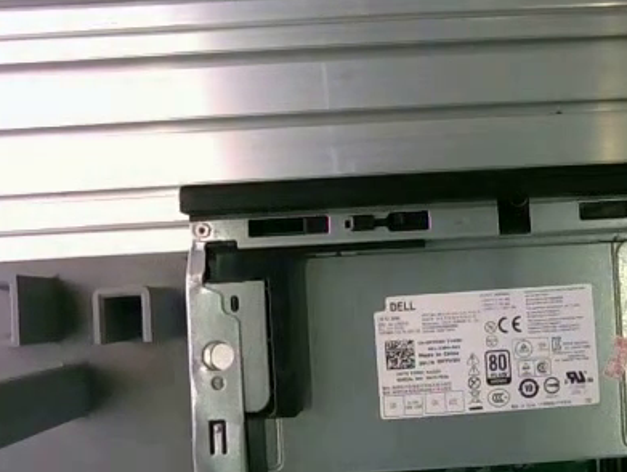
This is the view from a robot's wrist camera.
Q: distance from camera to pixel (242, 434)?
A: 8 in.
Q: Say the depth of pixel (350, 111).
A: 15 in.
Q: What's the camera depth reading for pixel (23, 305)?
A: 14 in.
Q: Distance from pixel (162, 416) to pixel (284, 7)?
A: 10 in.
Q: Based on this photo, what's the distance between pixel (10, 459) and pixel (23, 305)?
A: 4 in.
